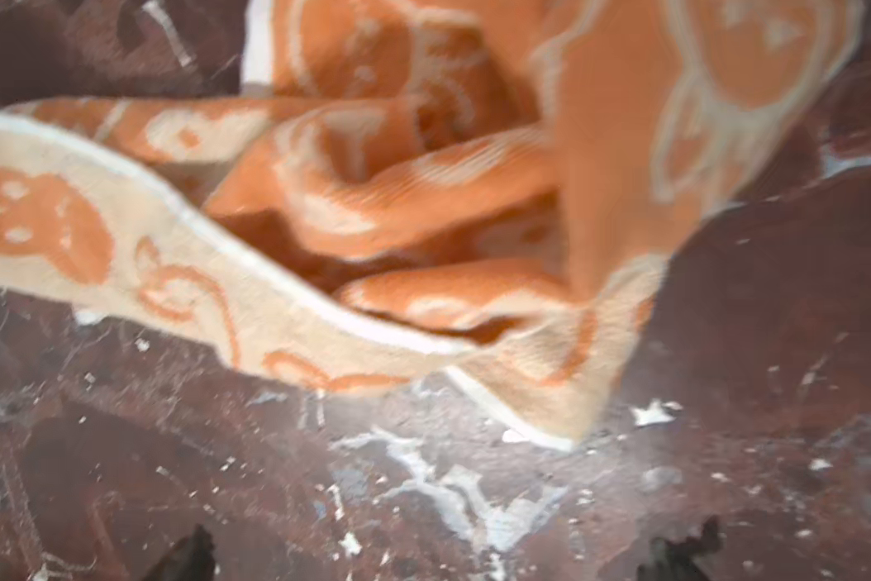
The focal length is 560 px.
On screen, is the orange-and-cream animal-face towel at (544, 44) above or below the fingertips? above
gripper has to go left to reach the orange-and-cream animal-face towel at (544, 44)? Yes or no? no
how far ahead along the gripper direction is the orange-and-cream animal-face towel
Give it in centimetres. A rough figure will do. 7 centimeters
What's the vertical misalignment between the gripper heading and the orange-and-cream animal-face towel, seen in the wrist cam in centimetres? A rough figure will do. up 7 centimeters
